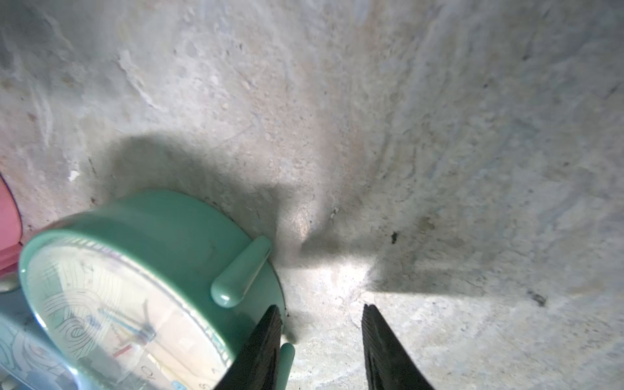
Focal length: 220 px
<question>How far off is the point at (409, 103) from whoever took this picture? Tell me briefly.</question>
<answer>Estimated at 77 mm.</answer>
<question>Figure out the depth difference between the point at (334, 283) and the closer point at (493, 246)
Tell me briefly.</question>
<answer>24 mm behind.</answer>
<question>how far the point at (461, 90) from the point at (409, 103)
Tell me briefly.</question>
<answer>Around 16 mm, point to point.</answer>
<question>What distance separates the point at (461, 90) from the camera? Tell me briefly.</question>
<answer>Somewhere near 72 mm.</answer>
